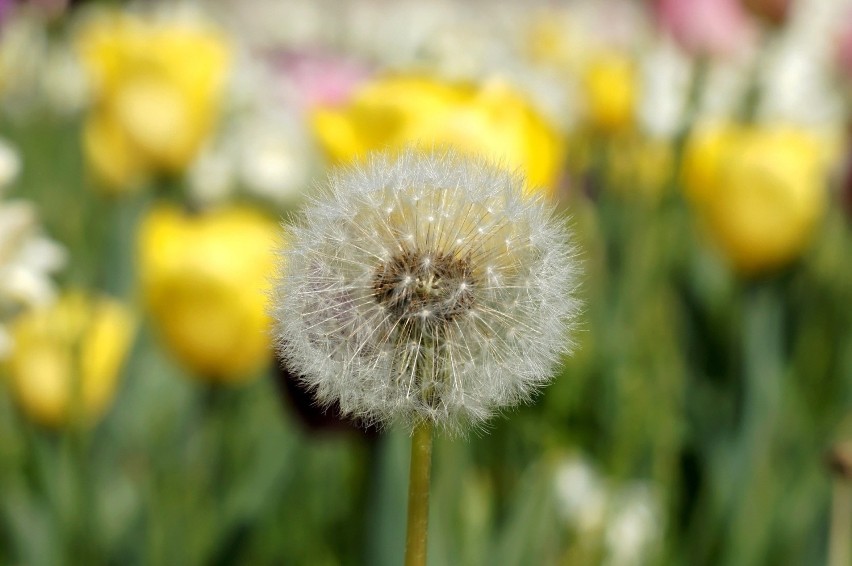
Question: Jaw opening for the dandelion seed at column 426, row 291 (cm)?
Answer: 4.7

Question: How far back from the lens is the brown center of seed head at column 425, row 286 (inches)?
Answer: 9.6

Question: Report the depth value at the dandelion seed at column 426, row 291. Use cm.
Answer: 24.5

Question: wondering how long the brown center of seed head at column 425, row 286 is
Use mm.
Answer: 15

